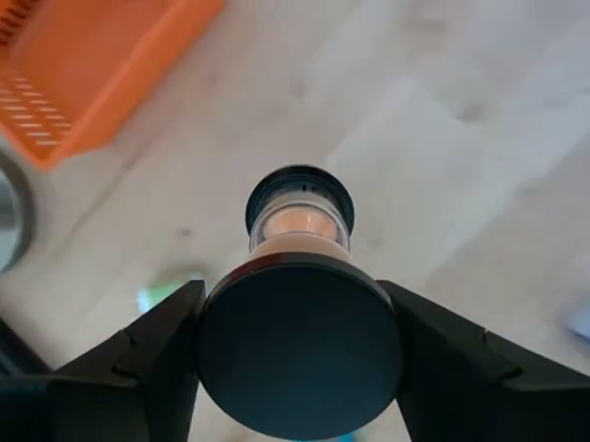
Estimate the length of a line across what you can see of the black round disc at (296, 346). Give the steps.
True span ≈ 4.0 cm
Endpoints: (197, 346), (400, 346)
Apparent span = 400 − 197 = 203 px
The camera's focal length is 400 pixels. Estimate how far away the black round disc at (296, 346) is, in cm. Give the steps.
Depth = focal length × true span ÷ apparent span = 400 × 4.0 ÷ 203 = 7.9 cm
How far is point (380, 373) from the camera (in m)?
0.080
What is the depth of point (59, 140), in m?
0.226
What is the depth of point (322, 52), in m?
0.218
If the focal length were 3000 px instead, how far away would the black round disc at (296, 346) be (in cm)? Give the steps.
Depth = focal length × true span ÷ apparent span = 3000 × 4.0 ÷ 203 = 59.1 cm
